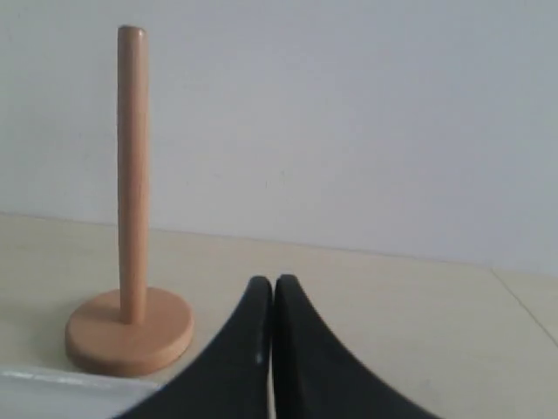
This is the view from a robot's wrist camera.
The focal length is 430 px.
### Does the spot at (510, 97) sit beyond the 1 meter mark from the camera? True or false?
false

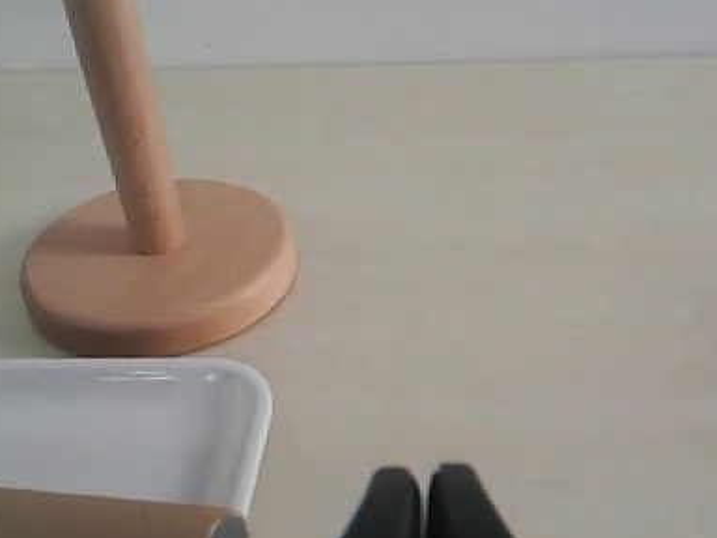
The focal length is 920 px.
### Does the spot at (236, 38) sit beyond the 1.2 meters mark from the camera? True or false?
false

